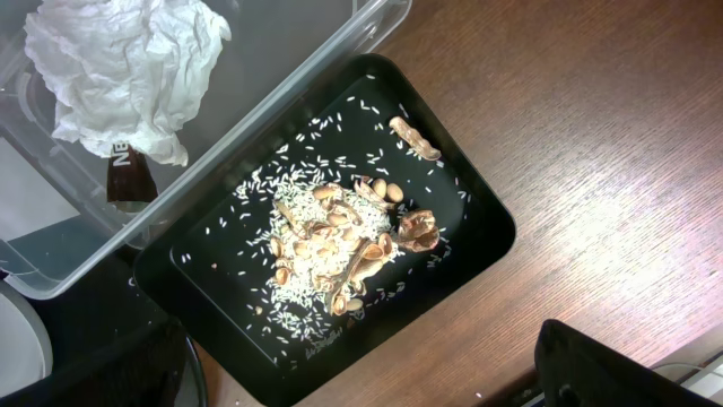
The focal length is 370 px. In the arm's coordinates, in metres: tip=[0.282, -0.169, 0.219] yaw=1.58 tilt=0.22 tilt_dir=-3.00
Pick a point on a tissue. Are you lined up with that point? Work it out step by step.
Tissue: at (121, 52)
Going straight down, the gripper lands at: (367, 188)
Gap right in the picture ≈ -0.162 m
Gap up in the picture ≈ 0.098 m
Picture right, in the arm's axes = (cos(yaw), sin(yaw)) = (cos(1.58), sin(1.58)) = (-0.009, 1.000)
Picture up, in the arm's axes = (-sin(yaw), cos(yaw)) = (-1.000, -0.009)
Move = gap right × picture right + gap up × picture up = -0.162 × (-0.009, 1.000) + 0.098 × (-1.000, -0.009) = (-0.097, -0.163) m
Target = tip + move = (0.282, -0.169) + (-0.097, -0.163) = (0.185, -0.332) m
Distance to move = √((-0.097)² + (-0.163)²) = 0.190 m
Lined up (within 0.02 m)? 0.190 ≥ 0.02, so no
